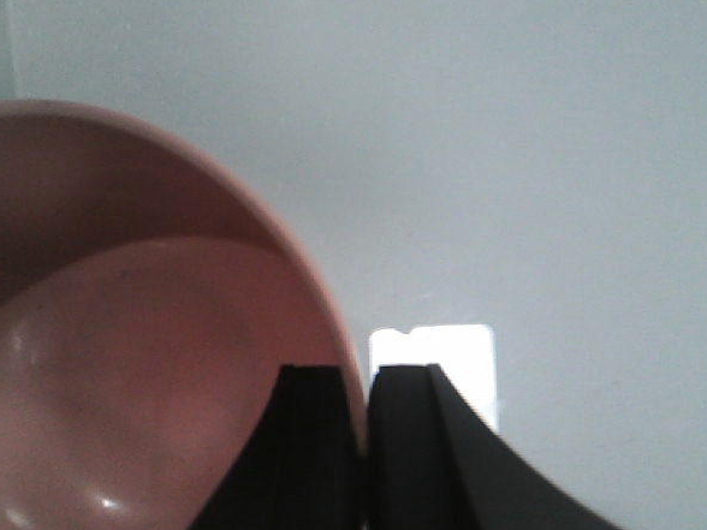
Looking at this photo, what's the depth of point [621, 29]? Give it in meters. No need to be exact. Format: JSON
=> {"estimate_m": 0.24}
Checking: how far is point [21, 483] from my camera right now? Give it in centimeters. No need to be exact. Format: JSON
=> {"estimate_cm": 15}
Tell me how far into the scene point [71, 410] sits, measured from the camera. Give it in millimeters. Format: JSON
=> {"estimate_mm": 162}
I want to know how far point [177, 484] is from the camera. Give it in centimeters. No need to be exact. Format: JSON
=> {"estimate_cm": 16}
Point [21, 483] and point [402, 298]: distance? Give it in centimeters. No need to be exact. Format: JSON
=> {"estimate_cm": 14}
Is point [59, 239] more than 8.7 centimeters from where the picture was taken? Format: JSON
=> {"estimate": true}
